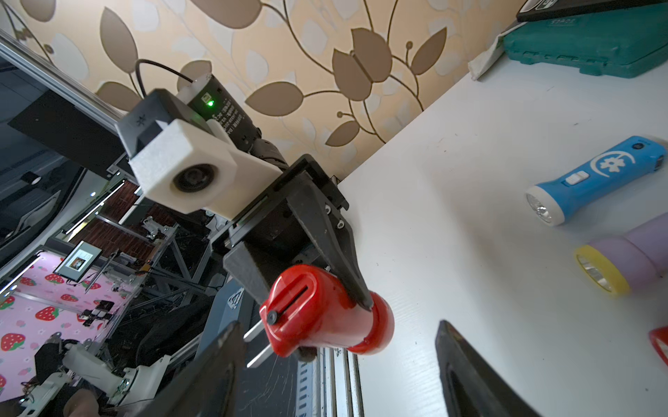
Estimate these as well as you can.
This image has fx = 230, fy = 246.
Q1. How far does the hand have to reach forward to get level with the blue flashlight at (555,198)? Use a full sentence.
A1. The axial distance from the jaws to the blue flashlight at (555,198) is 6.8 in.

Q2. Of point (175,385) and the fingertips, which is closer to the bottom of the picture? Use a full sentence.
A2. Point (175,385) is nearer the bottom of the picture than the fingertips.

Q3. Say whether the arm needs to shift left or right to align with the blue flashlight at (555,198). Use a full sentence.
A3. Compared with the jaws, the blue flashlight at (555,198) is off to the right.

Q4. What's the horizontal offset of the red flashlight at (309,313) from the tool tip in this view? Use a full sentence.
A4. Seen from the wrist camera, the red flashlight at (309,313) is offset from the fingertips by 0.6 in to the left.

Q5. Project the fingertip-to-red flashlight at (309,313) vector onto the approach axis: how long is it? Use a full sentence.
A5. Along the tool axis, the red flashlight at (309,313) sits beyond the tool tip by 0.6 in.

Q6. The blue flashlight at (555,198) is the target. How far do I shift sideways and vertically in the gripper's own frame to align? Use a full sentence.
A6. The in-plane displacement from the gripper axis to the blue flashlight at (555,198) amounts to 9.3 in to the right and 0.9 in down.

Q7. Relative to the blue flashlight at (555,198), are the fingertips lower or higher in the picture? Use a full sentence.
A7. The fingertips are lower in the picture.

